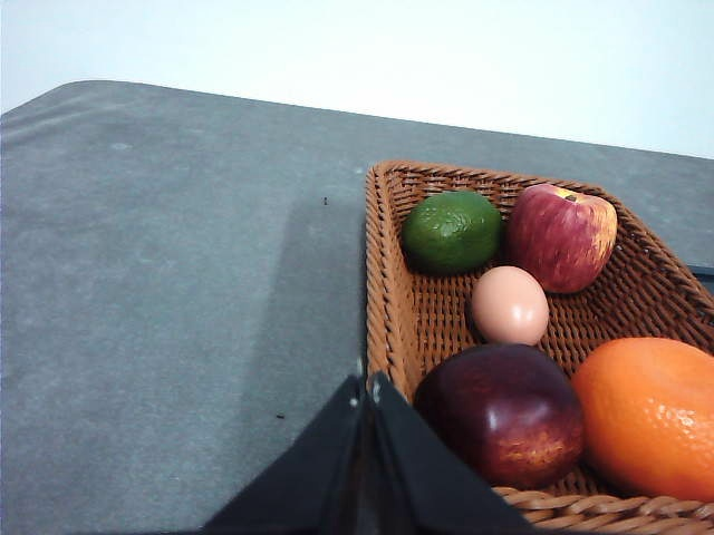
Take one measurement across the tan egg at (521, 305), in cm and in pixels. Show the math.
Real size: about 4.3 cm
Opposite edges: (471, 305), (548, 305)
Apparent size = 548 - 471 = 77 px
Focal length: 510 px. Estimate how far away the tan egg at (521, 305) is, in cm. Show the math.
Distance from the camera = focal length * real size / apparent size = 510 * 4.3 / 77 = 28.5 cm
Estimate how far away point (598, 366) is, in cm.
23.1
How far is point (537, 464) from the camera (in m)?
0.190
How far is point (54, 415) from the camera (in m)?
0.241
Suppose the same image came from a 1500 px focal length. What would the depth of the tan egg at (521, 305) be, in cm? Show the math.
Distance from the camera = focal length * real size / apparent size = 1500 * 4.3 / 77 = 83.8 cm
